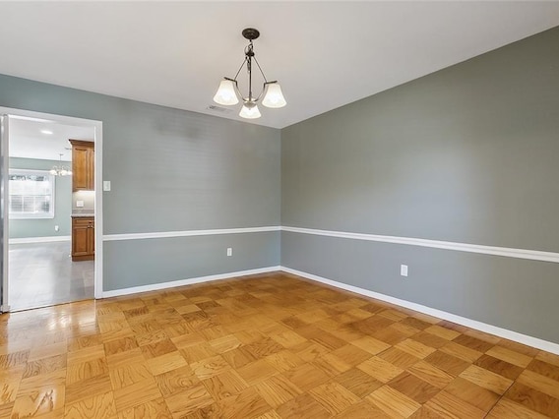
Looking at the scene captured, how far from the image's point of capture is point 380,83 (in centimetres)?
316

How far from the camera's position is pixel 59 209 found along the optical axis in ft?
28.1

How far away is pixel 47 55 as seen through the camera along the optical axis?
8.29 feet

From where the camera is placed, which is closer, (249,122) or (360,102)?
(360,102)

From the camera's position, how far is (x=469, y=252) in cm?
270

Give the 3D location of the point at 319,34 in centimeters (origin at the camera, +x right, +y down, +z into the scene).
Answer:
(31, -138, 226)

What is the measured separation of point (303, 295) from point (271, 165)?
2.29m

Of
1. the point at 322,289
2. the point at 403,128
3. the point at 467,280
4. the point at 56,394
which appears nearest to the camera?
the point at 56,394

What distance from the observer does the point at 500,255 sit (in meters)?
2.52

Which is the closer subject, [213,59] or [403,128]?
[213,59]

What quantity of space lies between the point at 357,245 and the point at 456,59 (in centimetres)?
221

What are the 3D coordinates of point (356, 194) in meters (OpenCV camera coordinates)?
(0.99, -0.20, 3.71)

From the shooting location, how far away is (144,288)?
3692 millimetres

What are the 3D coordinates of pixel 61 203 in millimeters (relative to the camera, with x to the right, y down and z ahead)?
(-6622, -198, 8579)

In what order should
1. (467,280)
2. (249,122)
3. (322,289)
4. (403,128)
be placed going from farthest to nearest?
1. (249,122)
2. (322,289)
3. (403,128)
4. (467,280)

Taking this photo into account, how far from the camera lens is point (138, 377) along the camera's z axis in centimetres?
187

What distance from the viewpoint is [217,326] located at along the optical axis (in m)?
2.69

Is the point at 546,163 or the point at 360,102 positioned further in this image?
the point at 360,102

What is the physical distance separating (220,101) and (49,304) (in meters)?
3.05

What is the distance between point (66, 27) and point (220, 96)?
1286 mm

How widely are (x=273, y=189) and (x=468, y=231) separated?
9.72 feet

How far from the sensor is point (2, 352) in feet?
7.06

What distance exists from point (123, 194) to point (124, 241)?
23.3 inches
